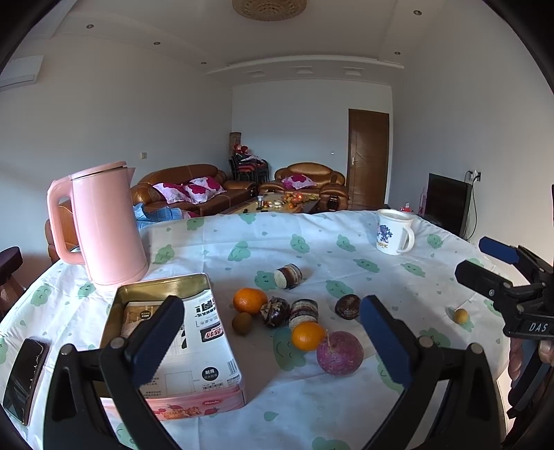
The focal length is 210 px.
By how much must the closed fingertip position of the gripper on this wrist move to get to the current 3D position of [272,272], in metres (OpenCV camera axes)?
(0.003, 0.033, 0.270)

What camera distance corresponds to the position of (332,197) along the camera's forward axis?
3349 mm

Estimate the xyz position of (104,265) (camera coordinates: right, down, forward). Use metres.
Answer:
(-0.306, 0.053, 0.297)

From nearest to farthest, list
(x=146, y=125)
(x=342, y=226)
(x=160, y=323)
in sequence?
(x=160, y=323) → (x=342, y=226) → (x=146, y=125)

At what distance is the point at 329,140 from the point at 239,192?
7.284 feet

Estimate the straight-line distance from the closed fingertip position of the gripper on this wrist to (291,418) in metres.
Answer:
0.138

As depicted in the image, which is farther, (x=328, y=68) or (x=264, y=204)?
(x=328, y=68)

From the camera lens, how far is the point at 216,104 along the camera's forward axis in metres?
3.692

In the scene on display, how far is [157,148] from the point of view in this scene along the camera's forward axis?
8.554 ft

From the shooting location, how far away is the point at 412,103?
2.328 m

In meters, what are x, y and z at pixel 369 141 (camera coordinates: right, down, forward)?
(2.035, -1.973, 3.702)

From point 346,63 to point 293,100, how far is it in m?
1.507

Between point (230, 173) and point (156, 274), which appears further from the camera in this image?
point (230, 173)

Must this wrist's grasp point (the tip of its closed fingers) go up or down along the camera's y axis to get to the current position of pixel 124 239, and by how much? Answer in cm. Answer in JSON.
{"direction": "up", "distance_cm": 3.0}

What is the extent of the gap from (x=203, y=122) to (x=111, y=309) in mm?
4127

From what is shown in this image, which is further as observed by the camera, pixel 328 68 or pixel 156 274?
pixel 328 68

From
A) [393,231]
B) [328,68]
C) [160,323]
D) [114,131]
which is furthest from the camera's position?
[328,68]

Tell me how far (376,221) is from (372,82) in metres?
4.508

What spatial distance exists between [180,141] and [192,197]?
1.274 meters

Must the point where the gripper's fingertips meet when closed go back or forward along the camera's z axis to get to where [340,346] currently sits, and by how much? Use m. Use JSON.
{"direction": "forward", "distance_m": 0.048}

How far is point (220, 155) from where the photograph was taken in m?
4.168

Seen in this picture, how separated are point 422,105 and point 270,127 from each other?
3.115m

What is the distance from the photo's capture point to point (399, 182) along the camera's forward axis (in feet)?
10.838

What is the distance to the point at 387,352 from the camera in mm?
70

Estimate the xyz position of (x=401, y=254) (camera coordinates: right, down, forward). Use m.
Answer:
(0.331, 0.044, 0.466)

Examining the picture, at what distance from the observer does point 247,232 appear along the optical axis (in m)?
0.507

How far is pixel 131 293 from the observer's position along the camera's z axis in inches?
10.69
